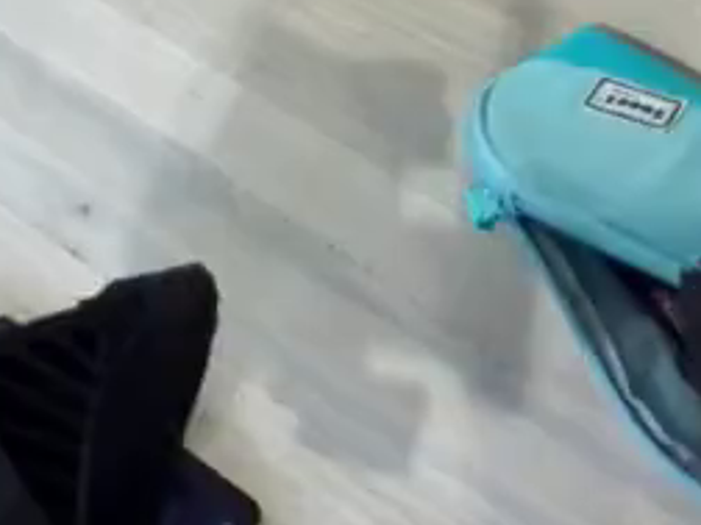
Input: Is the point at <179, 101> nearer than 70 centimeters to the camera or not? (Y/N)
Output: Y
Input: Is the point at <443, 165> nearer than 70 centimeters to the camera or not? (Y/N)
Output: Y
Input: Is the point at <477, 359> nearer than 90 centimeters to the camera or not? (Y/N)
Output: Y
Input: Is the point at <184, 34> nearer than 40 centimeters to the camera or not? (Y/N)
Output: N
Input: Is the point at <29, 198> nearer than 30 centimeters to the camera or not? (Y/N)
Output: N
